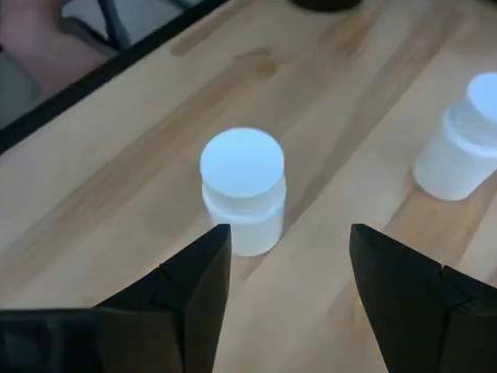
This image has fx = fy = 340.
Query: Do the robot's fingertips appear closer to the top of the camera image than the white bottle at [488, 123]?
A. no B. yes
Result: A
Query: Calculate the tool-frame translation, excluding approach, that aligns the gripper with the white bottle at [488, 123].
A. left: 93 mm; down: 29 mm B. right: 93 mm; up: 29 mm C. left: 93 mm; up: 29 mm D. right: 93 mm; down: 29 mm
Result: B
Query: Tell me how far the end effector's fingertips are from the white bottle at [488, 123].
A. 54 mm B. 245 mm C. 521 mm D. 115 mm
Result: D
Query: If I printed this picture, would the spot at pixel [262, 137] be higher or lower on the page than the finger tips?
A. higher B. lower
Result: A
